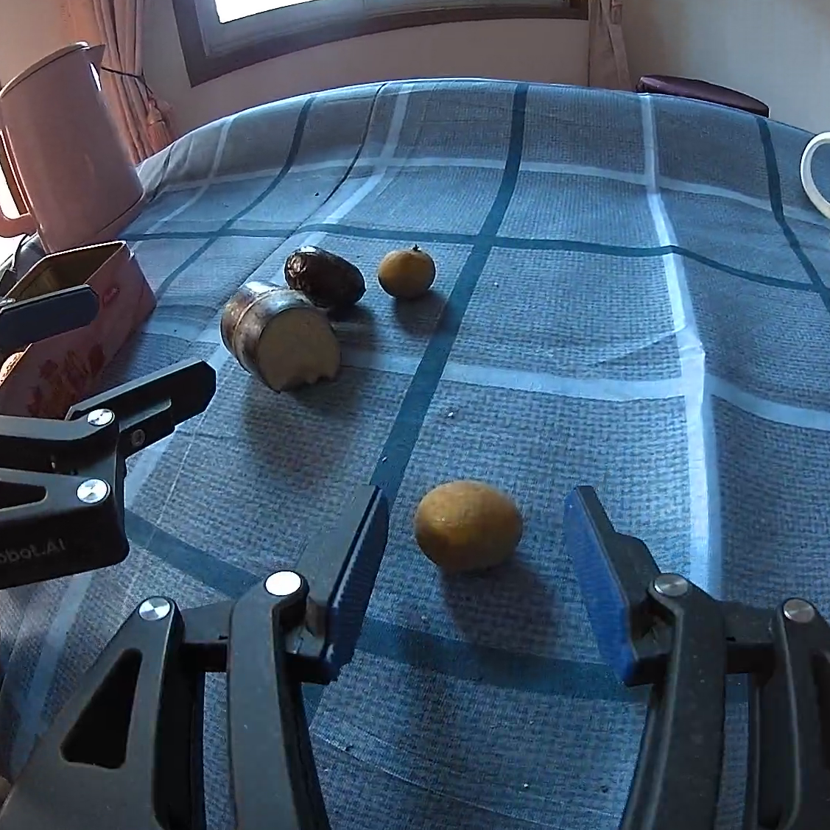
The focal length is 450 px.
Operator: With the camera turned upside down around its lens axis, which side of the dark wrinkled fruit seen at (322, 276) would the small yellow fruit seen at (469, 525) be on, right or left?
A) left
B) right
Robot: A) left
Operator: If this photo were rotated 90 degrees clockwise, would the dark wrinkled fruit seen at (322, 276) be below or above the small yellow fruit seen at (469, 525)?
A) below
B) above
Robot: B) above
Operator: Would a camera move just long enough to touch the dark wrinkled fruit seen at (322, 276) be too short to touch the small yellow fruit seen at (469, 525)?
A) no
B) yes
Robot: A) no
